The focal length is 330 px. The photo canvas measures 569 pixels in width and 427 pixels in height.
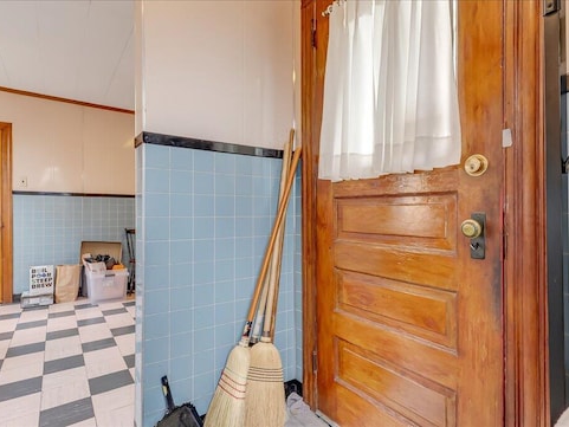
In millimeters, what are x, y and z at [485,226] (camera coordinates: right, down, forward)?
(560, 36, 916)

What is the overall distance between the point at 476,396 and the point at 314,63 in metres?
1.40

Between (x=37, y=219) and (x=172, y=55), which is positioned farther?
(x=37, y=219)

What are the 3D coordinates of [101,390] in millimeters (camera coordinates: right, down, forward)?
(-967, 937, 1781)

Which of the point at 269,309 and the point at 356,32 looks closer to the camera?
the point at 356,32

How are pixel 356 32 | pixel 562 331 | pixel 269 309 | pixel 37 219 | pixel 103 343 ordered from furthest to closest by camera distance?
pixel 37 219 → pixel 103 343 → pixel 269 309 → pixel 356 32 → pixel 562 331

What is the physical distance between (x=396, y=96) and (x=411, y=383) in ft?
3.15

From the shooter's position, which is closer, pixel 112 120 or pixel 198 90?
pixel 198 90

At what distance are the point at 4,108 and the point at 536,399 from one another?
469 cm

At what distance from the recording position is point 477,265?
938 millimetres

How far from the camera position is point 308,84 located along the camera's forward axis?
1538mm

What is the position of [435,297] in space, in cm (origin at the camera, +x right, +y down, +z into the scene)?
(48, 27, 104)

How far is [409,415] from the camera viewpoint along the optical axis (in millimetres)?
1124

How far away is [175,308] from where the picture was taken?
136cm

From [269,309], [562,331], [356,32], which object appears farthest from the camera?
[269,309]

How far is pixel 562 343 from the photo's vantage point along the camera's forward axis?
0.82 m

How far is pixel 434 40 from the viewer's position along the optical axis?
976mm

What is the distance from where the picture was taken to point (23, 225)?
11.8 feet

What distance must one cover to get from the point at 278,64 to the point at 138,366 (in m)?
1.46

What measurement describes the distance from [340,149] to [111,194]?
3.66m

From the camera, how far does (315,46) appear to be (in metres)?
1.51

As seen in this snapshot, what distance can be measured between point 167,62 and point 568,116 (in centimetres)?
134

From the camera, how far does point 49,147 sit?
374 centimetres
